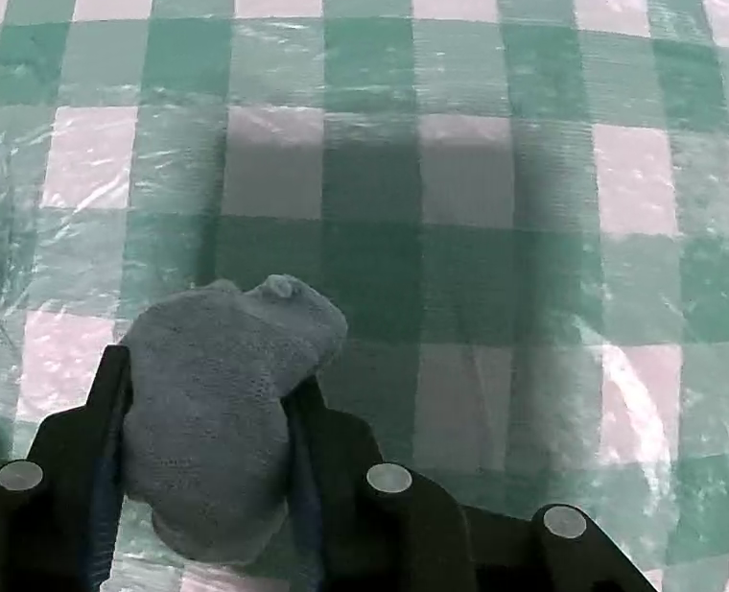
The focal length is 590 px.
Q: What's the length of the vector from the point at (x=315, y=116) to the point at (x=165, y=438)? In millimeters, please.
A: 117 millimetres
Q: Estimate the camera's range to the point at (x=394, y=243). In millimeters, please.
A: 172 millimetres
Q: Need depth of the point at (x=165, y=438) from the camera. In millimeters, please.
A: 89 millimetres
